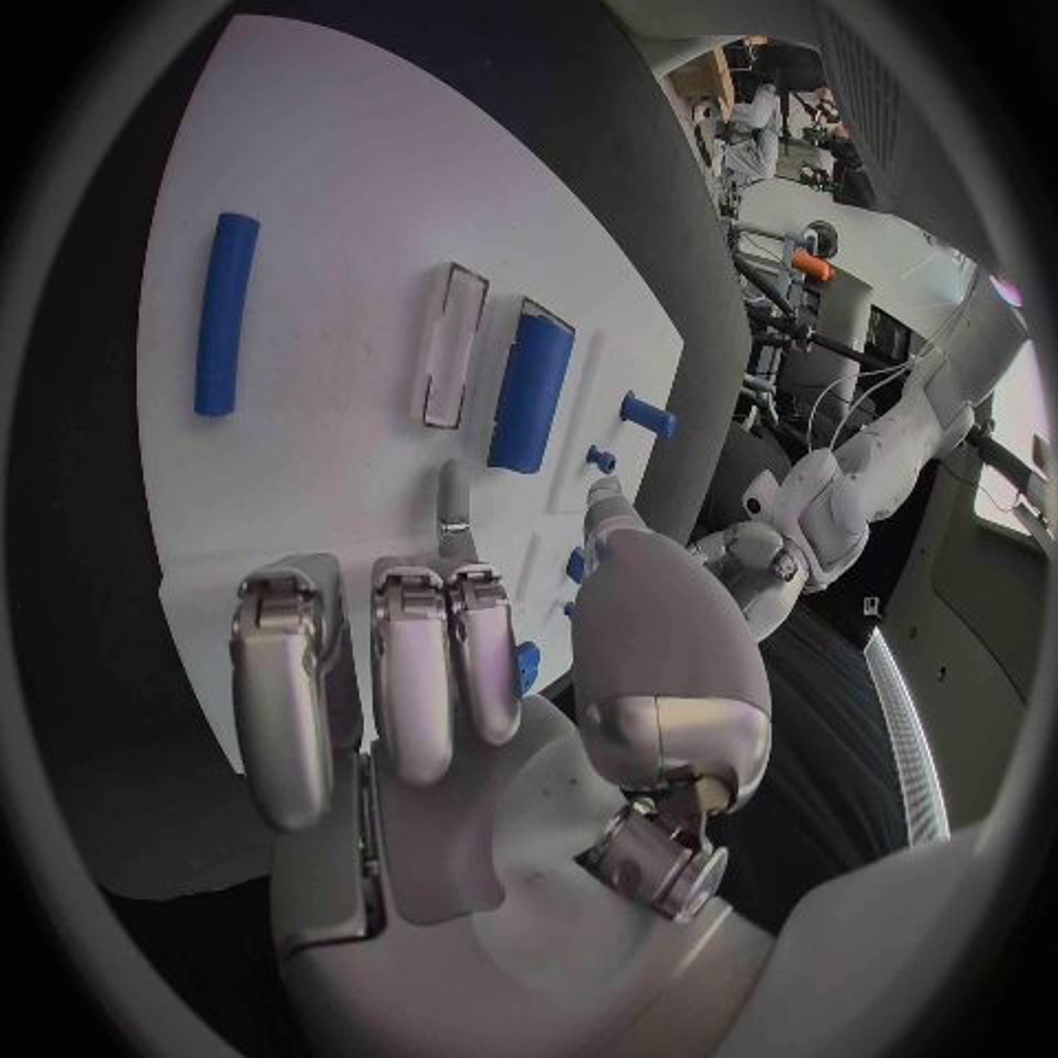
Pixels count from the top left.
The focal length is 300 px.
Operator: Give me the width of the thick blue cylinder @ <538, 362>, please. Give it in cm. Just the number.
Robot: 2.5
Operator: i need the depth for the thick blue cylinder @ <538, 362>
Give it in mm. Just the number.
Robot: 123
